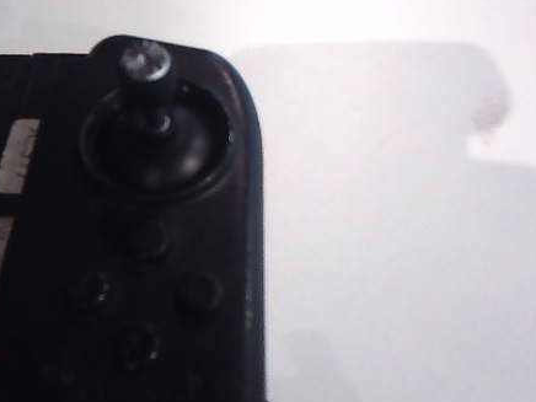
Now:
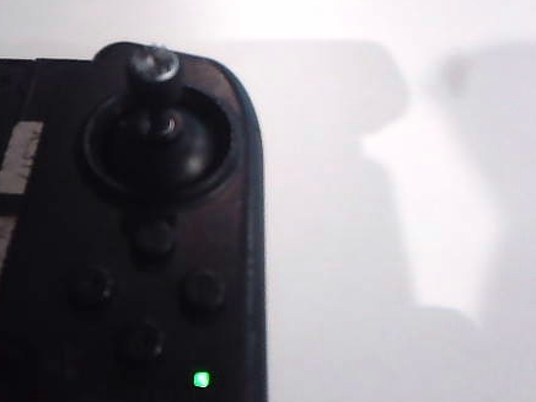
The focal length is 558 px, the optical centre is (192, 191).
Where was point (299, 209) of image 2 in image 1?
[318, 254]
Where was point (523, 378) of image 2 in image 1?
out of view
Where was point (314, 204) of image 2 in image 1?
[336, 252]
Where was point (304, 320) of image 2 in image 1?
[297, 378]
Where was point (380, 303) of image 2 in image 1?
[386, 376]
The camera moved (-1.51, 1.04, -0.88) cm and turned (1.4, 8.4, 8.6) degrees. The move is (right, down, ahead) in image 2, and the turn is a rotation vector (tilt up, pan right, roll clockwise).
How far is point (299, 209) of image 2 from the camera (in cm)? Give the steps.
Match in image 1: (318, 254)
Lens distortion: small
Without the rotation = (318, 254) rotated by (-1.4, -8.4, -8.6) degrees = (243, 253)
Shift in x = 243 - 299 = -56 px
Pixels from centre = 243 - 192 = 51 px
Depth = (focal length * move right - pixels from centre * move ahead) / shift = (558 * (-1.51) - 51 * (-0.88)) / (-56) = (-842.58 - (-44.88)) / (-56) = -797.7 / (-56) = 14.2 cm
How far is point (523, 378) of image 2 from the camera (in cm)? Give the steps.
Match in image 1: out of view, so can't triangulate
Depth: about 12.0 cm
